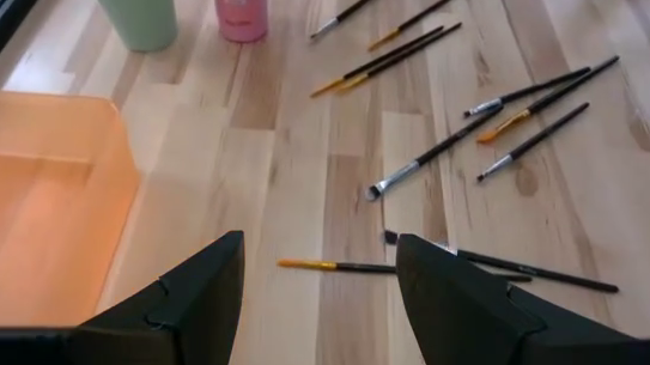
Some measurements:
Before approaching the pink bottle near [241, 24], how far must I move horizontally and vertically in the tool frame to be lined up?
Left 54 millimetres / up 78 millimetres.
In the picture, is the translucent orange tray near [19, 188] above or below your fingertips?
Above.
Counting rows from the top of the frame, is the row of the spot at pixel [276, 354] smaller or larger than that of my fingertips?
Larger.
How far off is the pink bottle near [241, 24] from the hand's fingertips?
Around 308 millimetres.
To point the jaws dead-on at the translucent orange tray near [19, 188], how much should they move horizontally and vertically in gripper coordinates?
Left 214 millimetres / down 43 millimetres.
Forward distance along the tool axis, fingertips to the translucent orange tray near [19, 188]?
Around 178 millimetres.
